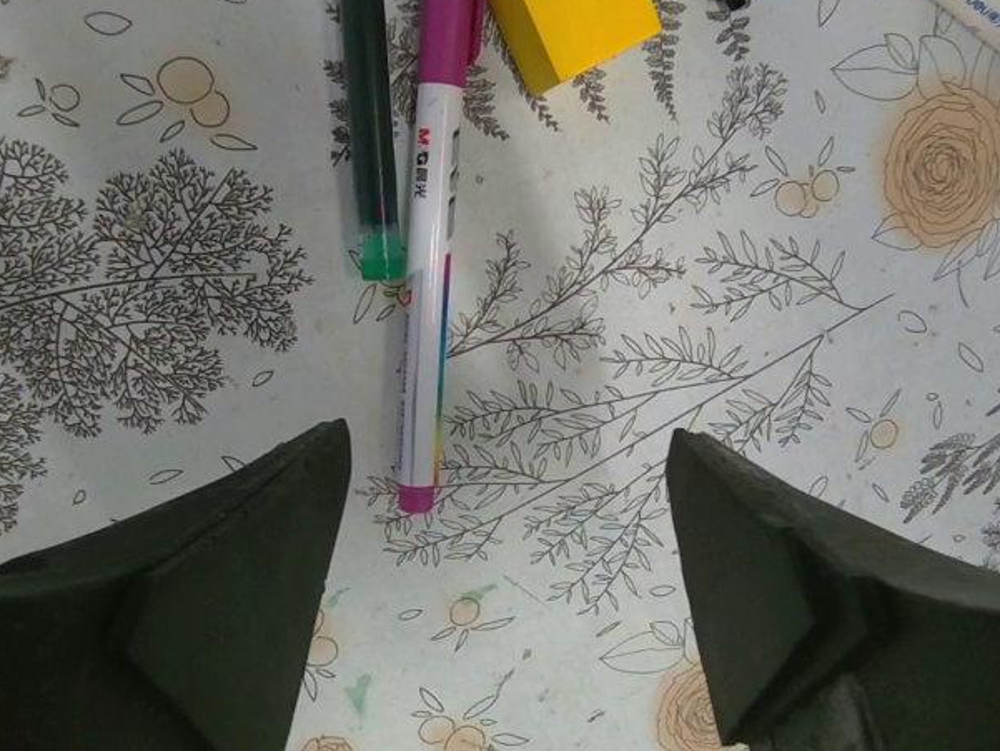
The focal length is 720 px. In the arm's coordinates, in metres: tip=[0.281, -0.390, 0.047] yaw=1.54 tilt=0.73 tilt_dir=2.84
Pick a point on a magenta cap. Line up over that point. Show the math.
Magenta cap: pixel (451, 9)
Spot straight below the gripper: (474, 409)
Gap right in the picture ≈ -0.007 m
Gap up in the picture ≈ 0.092 m
Picture right, in the arm's axes = (cos(yaw), sin(yaw)) = (cos(1.54), sin(1.54)) = (0.031, 1.000)
Picture up, in the arm's axes = (-sin(yaw), cos(yaw)) = (-1.000, 0.031)
Move = gap right * picture right + gap up * picture up = -0.007 * (0.031, 1.000) + 0.092 * (-1.000, 0.031) = (-0.092, -0.004) m
New position = tip + move = (0.281, -0.390) + (-0.092, -0.004) = (0.189, -0.394) m
Distance to move = sqrt((-0.092)^2 + (-0.004)^2) = 0.092 m
Lined up already (within 0.02 m)? 0.092 >= 0.02, so no
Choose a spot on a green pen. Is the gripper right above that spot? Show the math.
Green pen: pixel (373, 119)
Spot straight below the gripper: (474, 409)
Gap right in the picture ≈ -0.023 m
Gap up in the picture ≈ 0.069 m
Picture right, in the arm's axes = (cos(yaw), sin(yaw)) = (cos(1.54), sin(1.54)) = (0.031, 1.000)
Picture up, in the arm's axes = (-sin(yaw), cos(yaw)) = (-1.000, 0.031)
Move = gap right * picture right + gap up * picture up = -0.023 * (0.031, 1.000) + 0.069 * (-1.000, 0.031) = (-0.070, -0.021) m
New position = tip + move = (0.281, -0.390) + (-0.070, -0.021) = (0.211, -0.411) m
Distance to move = sqrt((-0.070)^2 + (-0.021)^2) = 0.073 m
Lined up (within 0.02 m)? 0.073 >= 0.02, so no
